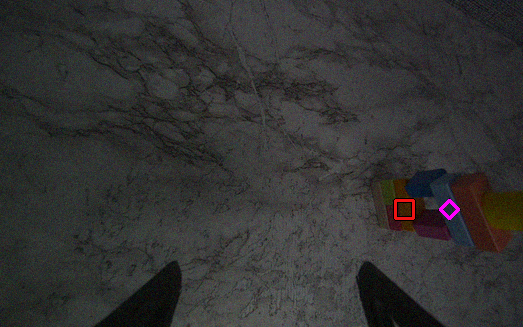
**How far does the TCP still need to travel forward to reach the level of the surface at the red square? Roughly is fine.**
112 mm

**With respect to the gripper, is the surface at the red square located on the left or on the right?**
right

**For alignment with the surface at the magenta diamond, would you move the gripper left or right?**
right

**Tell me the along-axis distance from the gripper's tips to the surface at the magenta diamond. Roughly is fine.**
77 mm

